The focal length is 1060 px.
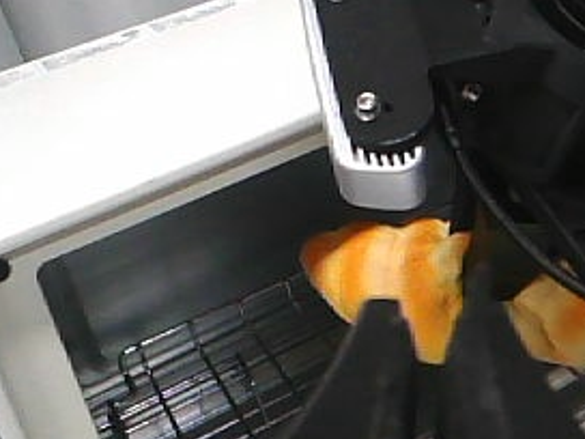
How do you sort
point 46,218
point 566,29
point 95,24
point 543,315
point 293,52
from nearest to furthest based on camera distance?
point 566,29
point 46,218
point 543,315
point 293,52
point 95,24

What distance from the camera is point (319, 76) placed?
272mm

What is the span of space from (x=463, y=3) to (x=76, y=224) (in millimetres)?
144

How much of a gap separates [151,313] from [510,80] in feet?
0.921

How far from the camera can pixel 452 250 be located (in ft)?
1.242

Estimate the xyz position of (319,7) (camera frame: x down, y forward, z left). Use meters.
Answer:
(-0.056, 0.278, -0.007)

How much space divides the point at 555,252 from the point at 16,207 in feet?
0.567

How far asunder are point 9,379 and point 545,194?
0.179m

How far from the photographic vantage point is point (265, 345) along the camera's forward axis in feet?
1.819

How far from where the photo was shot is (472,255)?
1.215 ft

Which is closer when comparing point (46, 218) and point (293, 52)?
point (46, 218)

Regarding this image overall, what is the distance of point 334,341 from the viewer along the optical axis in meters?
0.554

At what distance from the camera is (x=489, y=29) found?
27.6 cm

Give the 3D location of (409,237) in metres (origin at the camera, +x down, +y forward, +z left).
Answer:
(0.007, 0.392, -0.043)

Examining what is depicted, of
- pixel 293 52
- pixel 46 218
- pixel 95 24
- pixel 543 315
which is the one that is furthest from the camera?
pixel 95 24

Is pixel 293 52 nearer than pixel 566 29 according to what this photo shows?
No

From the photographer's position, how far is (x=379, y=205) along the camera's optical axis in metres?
0.271

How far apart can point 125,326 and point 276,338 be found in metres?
0.079

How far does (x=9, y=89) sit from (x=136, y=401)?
15.9cm

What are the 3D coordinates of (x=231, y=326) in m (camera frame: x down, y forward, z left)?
(0.052, 0.548, 0.029)

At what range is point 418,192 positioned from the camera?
26.8cm

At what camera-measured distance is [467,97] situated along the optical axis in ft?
0.963
